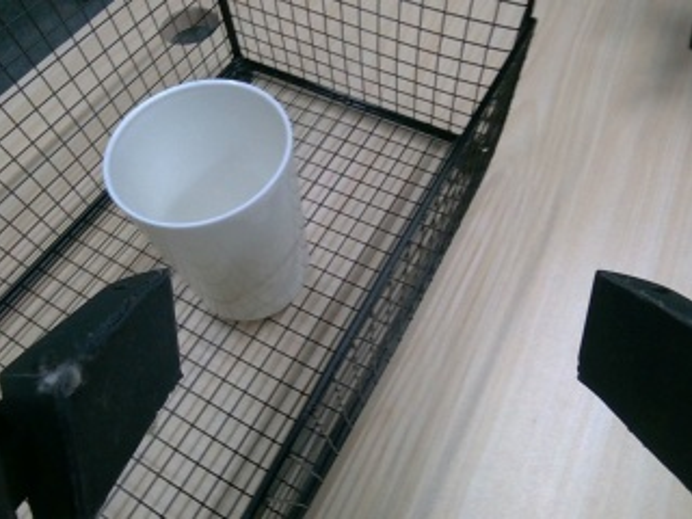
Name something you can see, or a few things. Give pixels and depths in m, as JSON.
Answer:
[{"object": "tabletop", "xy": [569, 217], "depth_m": 0.285}]

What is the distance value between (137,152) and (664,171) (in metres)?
0.31

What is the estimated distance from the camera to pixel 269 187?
16.4 centimetres

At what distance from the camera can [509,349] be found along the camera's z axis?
246mm

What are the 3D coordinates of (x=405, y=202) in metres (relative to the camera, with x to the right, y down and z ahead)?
(0.037, -0.036, 0.293)

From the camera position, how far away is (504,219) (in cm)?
28.5

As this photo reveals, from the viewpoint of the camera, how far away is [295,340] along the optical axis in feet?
0.82

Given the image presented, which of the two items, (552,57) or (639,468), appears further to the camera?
(552,57)

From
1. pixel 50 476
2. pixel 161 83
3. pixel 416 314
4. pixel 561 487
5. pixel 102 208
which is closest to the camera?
pixel 50 476

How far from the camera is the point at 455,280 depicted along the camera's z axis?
0.27m

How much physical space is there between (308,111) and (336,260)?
0.404 feet

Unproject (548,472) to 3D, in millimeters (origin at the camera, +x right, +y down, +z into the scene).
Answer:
(94, 99, 218)

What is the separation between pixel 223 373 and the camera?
0.24 m

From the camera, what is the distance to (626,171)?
300 mm

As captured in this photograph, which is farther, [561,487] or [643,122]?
[643,122]

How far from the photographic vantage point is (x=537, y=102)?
0.33 meters

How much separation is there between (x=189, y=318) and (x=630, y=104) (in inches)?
12.84

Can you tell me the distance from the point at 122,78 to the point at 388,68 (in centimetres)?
20.4
